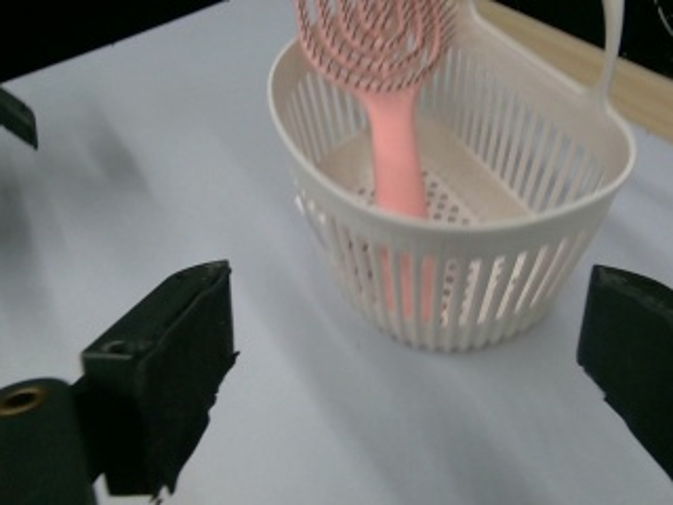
1. In this image, is the basket at (463, 280) over 30cm away from the camera?
[A] Yes
[B] No
B
2. Checking: how far is the brush at (394, 127) from the basket at (463, 280)?
[A] 9.0cm
[B] 4.4cm
A
3. Which one's further back, the spot at (177, 116) or the brush at (394, 127)?
[A] the spot at (177, 116)
[B] the brush at (394, 127)
A
4. Less than 10cm between the lens and the spot at (41, 312)?
[A] Yes
[B] No
B
5. How far from the camera would you say the spot at (501, 348) is?
[A] 3.7cm
[B] 6.7cm
[C] 12.1cm
[D] 21.9cm
D
6. At what distance from the camera does the spot at (335, 463) appear?
[A] 19.8cm
[B] 36.3cm
[C] 10.8cm
A
